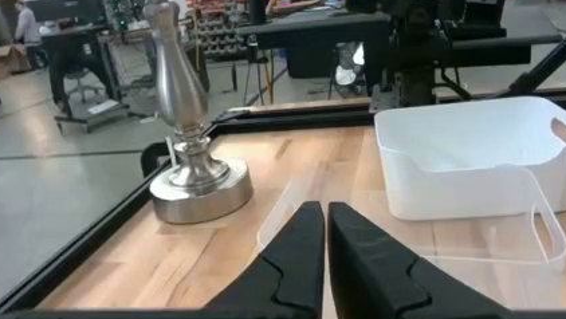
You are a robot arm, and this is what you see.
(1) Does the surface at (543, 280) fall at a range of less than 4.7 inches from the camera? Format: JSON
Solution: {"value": false}
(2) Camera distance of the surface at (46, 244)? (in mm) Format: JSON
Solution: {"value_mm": 1961}
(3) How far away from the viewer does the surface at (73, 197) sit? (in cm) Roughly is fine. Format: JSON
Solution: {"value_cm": 235}
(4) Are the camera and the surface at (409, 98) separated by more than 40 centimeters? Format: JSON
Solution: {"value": true}
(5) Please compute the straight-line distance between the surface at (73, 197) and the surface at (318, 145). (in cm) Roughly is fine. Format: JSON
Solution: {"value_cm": 212}
